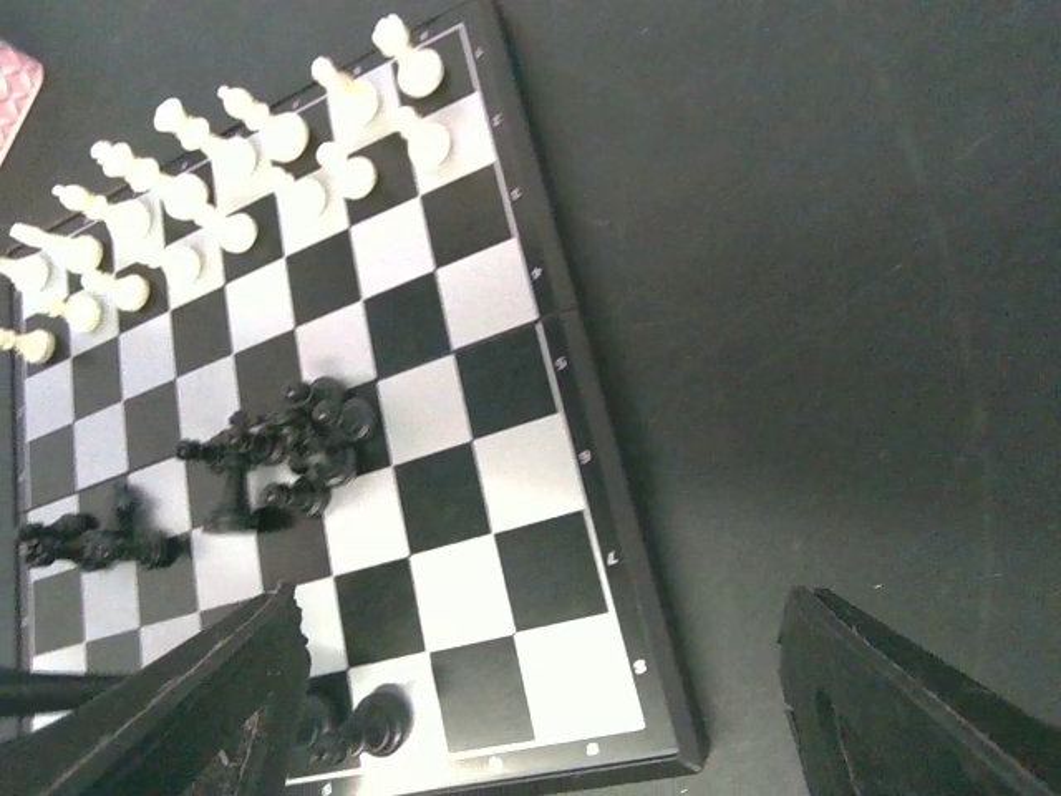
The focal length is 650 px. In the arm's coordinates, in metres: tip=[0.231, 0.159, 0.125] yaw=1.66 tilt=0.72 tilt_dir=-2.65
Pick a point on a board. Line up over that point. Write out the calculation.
Board: at (473, 576)
Where the gripper would land: (656, 579)
Error right in the image ~ -0.058 m
Error up in the image ~ -0.001 m
Image right, in the arm's axes = (cos(yaw), sin(yaw)) = (cos(1.66), sin(1.66)) = (-0.089, 0.996)
Image up, in the arm's axes = (-sin(yaw), cos(yaw)) = (-0.996, -0.089)
Move = error right * image right + error up * image up = -0.058 * (-0.089, 0.996) + (-0.001) * (-0.996, -0.089) = (0.006, -0.058) m
New position = tip + move = (0.231, 0.159) + (0.006, -0.058) = (0.237, 0.101) m
Distance to move = sqrt(0.006**2 + (-0.058)**2) = 0.058 m
Lined up before the move (within 0.02 m)? 0.058 >= 0.02, so no
